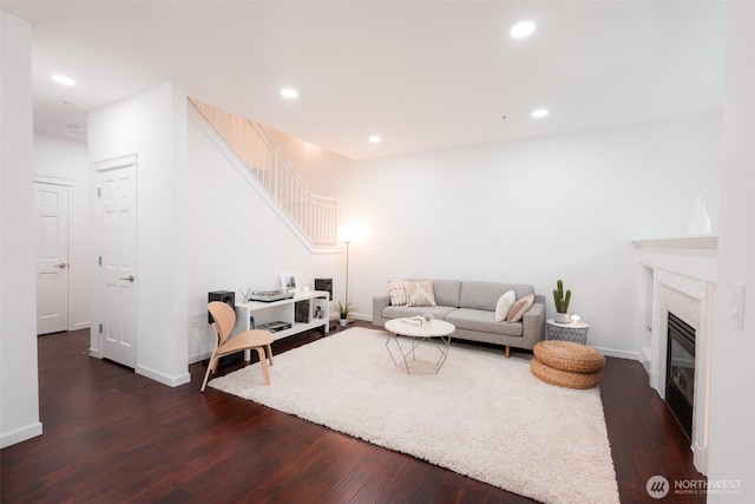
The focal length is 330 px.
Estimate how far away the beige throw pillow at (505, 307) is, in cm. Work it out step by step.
Edges: (513, 290), (496, 321)
Physical size ≈ 44.3 cm
Apparent size = √((513 − 496)² + (321 − 290)²) = 35 px
Depth = focal length × physical size / apparent size = 330 × 44.3 / 35 = 417.7 cm
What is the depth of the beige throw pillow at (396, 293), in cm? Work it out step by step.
Edges: (395, 280), (399, 306)
Physical size ≈ 38.7 cm
Apparent size = √((399 − 395)² + (306 − 280)²) = 26 px
Depth = focal length × physical size / apparent size = 330 × 38.7 / 26 = 491.2 cm
